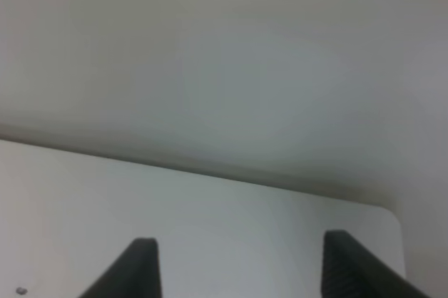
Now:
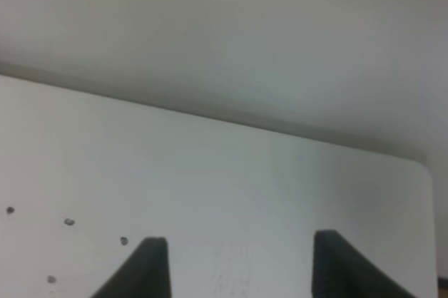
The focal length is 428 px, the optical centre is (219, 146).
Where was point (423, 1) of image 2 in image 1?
[386, 53]
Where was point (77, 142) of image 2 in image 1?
[31, 197]
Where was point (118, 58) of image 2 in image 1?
[76, 105]
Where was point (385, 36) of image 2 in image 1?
[349, 86]
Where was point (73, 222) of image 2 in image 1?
[25, 288]
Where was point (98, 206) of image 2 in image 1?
[53, 268]
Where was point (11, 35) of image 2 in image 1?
out of view
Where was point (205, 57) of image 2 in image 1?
[167, 105]
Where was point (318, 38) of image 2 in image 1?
[282, 88]
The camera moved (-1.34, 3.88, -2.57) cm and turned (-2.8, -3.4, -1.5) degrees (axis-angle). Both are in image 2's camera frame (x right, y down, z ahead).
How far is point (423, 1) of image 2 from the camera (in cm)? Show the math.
Same point in image 1: (386, 53)
Lens distortion: small
Corrected for the turn = (386, 53) rotated by (2.8, 3.4, 1.5) degrees = (421, 33)
Shift in y = 33 − 1 = 32 px
Pixels from centre = 33 − 146 = -113 px
Depth = (focal length × move down − pixels from centre × move ahead) / shift = (428 × 3.88 − (-113) × (-2.57)) / 32 = (1660.64 − 290.41) / 32 = 1370.23 / 32 = 42.8 cm
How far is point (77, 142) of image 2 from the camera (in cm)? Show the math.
Same point in image 1: (31, 197)
Lens distortion: small
Corrected for the turn = (31, 197) rotated by (2.8, 3.4, 1.5) degrees = (60, 170)
Shift in y = 170 − 142 = 28 px
Pixels from centre = 170 − 146 = 24 px
Depth = (focal length × move down − pixels from centre × move ahead) / shift = (428 × 3.88 − 24 × (-2.57)) / 28 = (1660.64 − (-61.68)) / 28 = 1722.32 / 28 = 61.5 cm
